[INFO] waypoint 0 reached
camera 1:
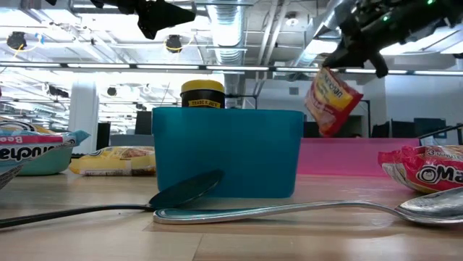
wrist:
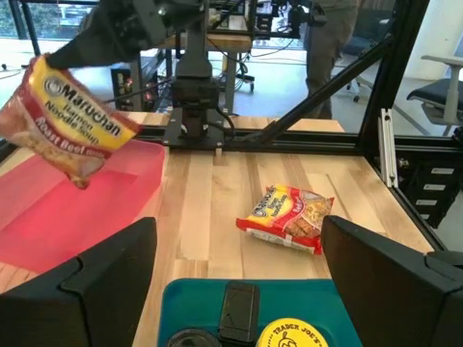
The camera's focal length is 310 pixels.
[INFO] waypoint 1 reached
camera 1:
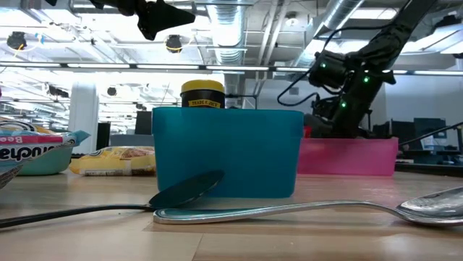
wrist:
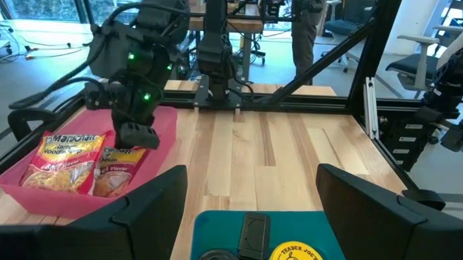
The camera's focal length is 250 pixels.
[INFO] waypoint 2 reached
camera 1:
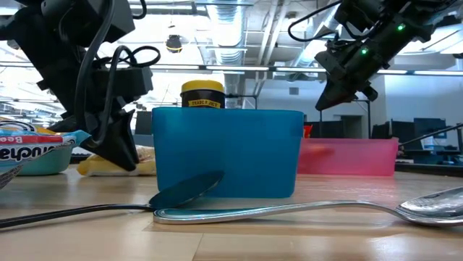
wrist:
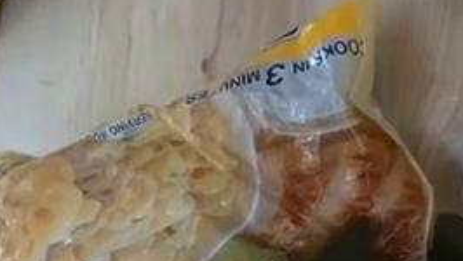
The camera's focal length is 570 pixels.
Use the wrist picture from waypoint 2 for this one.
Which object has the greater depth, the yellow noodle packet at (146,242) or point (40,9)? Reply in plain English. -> Point (40,9) lies farther out.
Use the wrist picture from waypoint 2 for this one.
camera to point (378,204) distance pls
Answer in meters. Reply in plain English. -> It's 0.099 meters away.
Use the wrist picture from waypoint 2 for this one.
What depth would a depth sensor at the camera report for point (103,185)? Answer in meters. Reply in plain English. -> It's about 0.117 meters away.
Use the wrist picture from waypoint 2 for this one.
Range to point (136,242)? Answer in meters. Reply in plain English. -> Around 0.109 meters.
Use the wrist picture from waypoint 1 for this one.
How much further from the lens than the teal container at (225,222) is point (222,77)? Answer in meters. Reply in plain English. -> About 0.310 meters.
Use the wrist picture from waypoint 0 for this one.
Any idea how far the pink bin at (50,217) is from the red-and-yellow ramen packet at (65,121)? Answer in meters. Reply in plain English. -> Just about 0.201 meters.
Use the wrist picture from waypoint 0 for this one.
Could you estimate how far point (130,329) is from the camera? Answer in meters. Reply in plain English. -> Roughly 0.081 meters.
